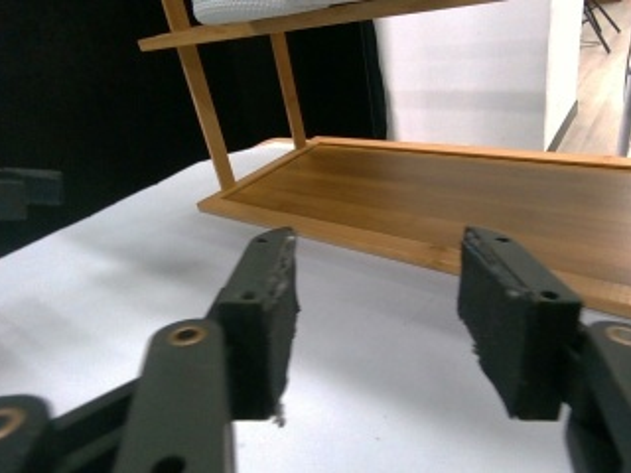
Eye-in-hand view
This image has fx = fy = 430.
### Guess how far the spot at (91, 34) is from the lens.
116.6 cm

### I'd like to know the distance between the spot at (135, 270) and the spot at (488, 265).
39.5 cm

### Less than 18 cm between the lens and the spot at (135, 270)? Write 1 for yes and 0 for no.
0

